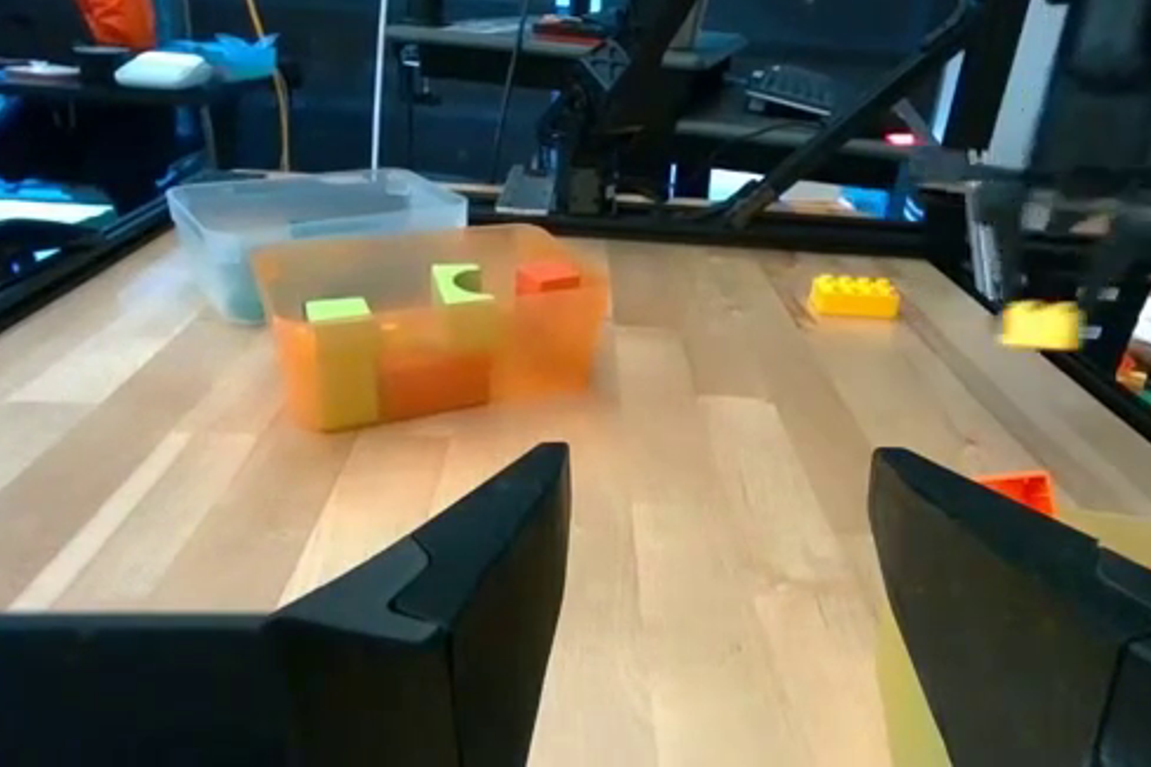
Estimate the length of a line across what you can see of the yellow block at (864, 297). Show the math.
Actual size ~ 7.0 cm
Endpoints: (811, 293), (898, 300)
Size in pixels = sqrt((898 - 811)**2 + (300 - 293)**2) = 87 px
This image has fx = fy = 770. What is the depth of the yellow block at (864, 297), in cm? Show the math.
Distance = focal length * actual size / size in pixels = 770 * 7.0 / 87 = 62.0 cm
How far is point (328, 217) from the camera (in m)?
0.63
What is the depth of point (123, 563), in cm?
30.5
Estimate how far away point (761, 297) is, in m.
0.63
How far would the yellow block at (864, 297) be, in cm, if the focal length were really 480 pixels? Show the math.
Distance = focal length * actual size / size in pixels = 480 * 7.0 / 87 = 38.6 cm
